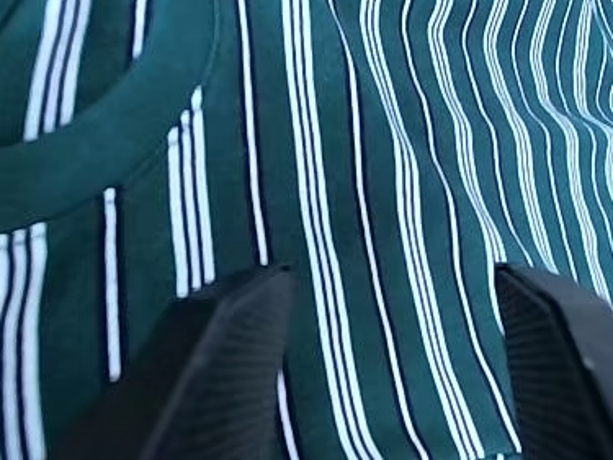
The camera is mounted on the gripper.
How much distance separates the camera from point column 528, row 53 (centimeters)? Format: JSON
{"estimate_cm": 26.6}
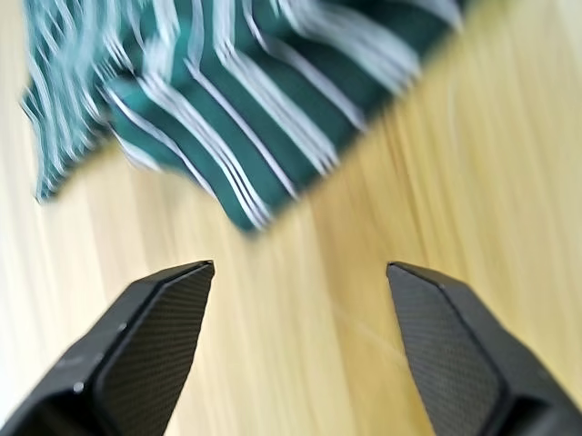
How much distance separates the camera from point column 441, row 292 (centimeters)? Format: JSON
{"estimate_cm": 6.8}
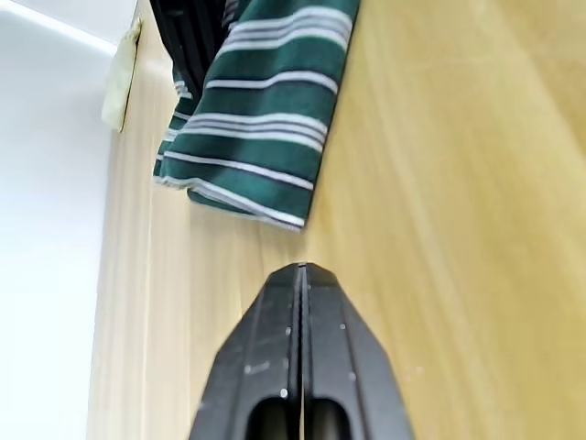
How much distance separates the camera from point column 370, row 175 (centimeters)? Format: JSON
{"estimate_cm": 11.9}
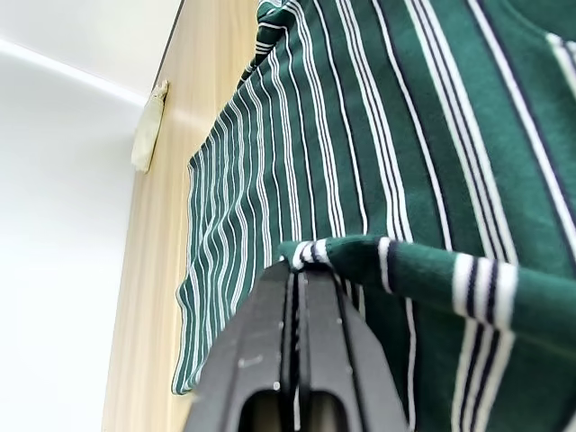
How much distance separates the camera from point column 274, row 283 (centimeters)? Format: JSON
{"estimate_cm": 7.0}
